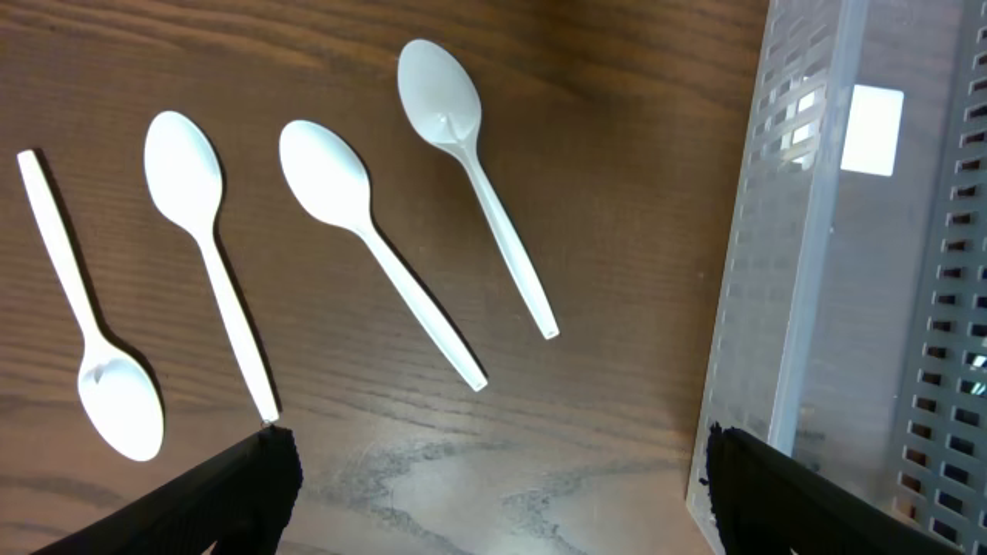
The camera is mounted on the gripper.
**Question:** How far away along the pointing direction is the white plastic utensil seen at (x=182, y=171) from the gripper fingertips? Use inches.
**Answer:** Around 7.2 inches forward.

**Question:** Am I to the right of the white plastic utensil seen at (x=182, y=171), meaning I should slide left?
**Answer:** Yes.

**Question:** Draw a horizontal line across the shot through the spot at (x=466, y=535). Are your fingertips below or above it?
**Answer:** The fingertips appear above the spot at (x=466, y=535) in the shot.

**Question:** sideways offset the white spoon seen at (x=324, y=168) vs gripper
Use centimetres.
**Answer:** My estimate is 8.8 centimetres left.

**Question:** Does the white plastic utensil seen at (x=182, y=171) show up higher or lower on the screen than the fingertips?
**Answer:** In the image, the white plastic utensil seen at (x=182, y=171) appears higher than the fingertips.

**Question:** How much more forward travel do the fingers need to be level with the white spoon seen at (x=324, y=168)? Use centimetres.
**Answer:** 18.4 centimetres or so.

